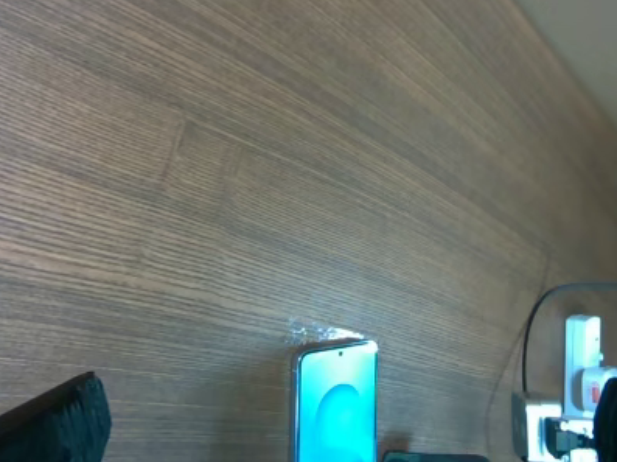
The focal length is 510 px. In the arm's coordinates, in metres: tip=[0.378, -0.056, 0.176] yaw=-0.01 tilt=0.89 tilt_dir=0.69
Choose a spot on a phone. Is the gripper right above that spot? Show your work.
Phone: at (333, 447)
Spot straight below the gripper: (73, 312)
Gap right in the picture ≈ 0.159 m
Gap up in the picture ≈ -0.098 m
Picture right, in the arm's axes = (cos(yaw), sin(yaw)) = (cos(-0.01), sin(-0.01)) = (1.000, -0.010)
Picture up, in the arm's axes = (-sin(yaw), cos(yaw)) = (0.010, 1.000)
Move = gap right × picture right + gap up × picture up = 0.159 × (1.000, -0.010) + (-0.098) × (0.010, 1.000) = (0.158, -0.100) m
Target = tip + move = (0.378, -0.056) + (0.158, -0.100) = (0.536, -0.156) m
Distance to move = √(0.158² + (-0.100)²) = 0.187 m
Lined up (within 0.02 m)? 0.187 ≥ 0.02, so no
